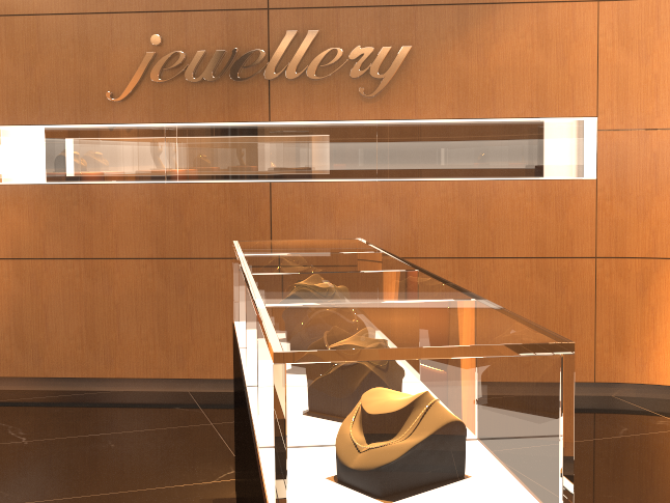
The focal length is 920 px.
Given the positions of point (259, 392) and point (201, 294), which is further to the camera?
point (201, 294)

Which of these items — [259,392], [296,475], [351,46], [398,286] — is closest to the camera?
[296,475]

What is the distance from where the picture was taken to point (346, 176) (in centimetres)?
614

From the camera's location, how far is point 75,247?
6.26m

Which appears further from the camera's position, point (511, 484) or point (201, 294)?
point (201, 294)

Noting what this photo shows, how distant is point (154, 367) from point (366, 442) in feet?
15.5

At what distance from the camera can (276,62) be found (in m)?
6.02

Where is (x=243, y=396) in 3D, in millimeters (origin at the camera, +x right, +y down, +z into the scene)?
(-312, 491, 3124)

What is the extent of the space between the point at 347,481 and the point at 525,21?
4.76 meters

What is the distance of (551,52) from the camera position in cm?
599

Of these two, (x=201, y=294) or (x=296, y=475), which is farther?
(x=201, y=294)

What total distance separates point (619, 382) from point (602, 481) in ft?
5.53

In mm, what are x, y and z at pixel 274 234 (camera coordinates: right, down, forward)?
(-410, -113, 6188)

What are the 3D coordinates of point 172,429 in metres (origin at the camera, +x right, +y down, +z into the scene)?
(-0.97, 1.06, 5.48)

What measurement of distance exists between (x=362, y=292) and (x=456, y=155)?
370 centimetres

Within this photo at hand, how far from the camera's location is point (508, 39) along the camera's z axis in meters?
5.99

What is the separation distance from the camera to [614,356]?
6.16 metres

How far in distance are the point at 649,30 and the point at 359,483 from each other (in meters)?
4.92

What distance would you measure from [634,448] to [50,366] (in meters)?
3.82

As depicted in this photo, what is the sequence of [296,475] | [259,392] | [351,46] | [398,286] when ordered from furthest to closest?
[351,46] → [398,286] → [259,392] → [296,475]

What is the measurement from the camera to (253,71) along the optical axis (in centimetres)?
609

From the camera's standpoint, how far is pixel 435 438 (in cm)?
183

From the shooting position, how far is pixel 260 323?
215 cm
